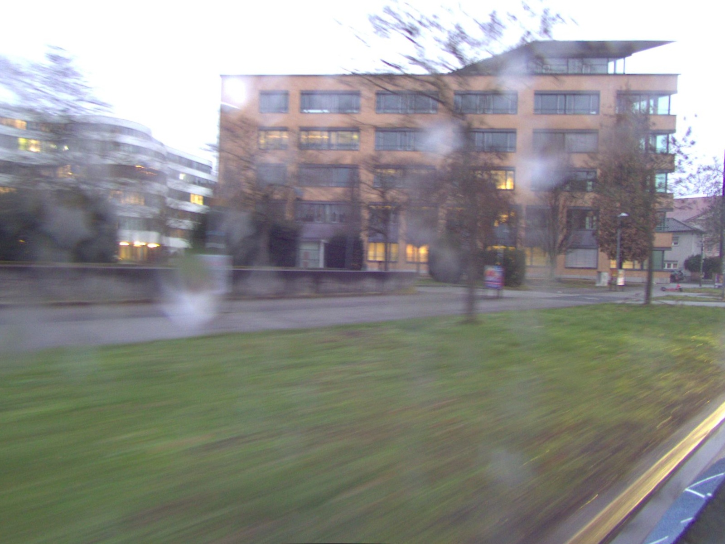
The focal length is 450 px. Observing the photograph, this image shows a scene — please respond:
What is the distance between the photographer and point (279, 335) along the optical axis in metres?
7.18

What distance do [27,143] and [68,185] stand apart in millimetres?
2277

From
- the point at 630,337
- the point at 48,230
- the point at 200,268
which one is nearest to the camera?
the point at 630,337

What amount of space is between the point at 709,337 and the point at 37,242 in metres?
18.9

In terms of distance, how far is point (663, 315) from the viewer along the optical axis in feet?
43.3

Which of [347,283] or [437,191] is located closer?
[347,283]

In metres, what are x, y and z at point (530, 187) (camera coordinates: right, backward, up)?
(15.80, -43.32, 7.73)

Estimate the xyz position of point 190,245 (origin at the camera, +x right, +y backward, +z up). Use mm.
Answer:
(-7109, -18170, 1039)

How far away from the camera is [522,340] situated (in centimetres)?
804

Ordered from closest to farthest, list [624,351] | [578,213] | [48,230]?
[624,351] < [48,230] < [578,213]

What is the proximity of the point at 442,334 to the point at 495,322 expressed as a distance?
2.20 metres

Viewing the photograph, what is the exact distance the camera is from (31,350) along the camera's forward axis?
539 centimetres

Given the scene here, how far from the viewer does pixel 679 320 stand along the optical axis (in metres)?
11.6

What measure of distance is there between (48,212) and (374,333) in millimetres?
12248

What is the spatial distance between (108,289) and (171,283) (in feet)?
4.98

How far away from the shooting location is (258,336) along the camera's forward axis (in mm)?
7079

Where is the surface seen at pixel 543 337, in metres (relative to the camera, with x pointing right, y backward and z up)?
(3.34, -8.51, -1.16)

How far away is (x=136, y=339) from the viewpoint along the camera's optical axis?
628 cm

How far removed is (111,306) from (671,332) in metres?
12.0

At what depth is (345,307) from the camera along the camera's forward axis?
1173 cm

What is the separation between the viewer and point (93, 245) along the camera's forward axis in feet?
52.9

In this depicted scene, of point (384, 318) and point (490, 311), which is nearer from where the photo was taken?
point (384, 318)

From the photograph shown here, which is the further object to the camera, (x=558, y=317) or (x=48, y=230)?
(x=48, y=230)
